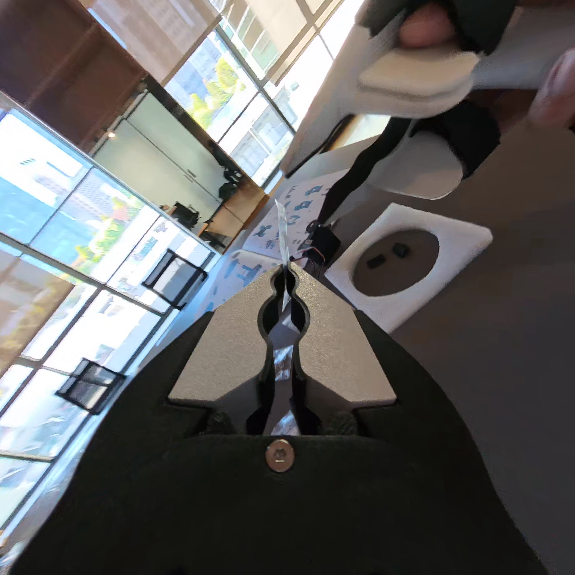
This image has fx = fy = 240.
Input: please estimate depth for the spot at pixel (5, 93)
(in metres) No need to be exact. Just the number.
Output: 1.9
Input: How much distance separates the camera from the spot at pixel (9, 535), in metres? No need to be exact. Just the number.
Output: 2.9
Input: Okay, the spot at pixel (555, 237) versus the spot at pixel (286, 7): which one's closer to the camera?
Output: spot at pixel (555, 237)
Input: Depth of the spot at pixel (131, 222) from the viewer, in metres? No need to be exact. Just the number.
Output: 3.0
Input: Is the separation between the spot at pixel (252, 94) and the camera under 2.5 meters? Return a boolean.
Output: false
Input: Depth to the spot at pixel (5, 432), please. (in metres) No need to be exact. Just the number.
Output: 3.0
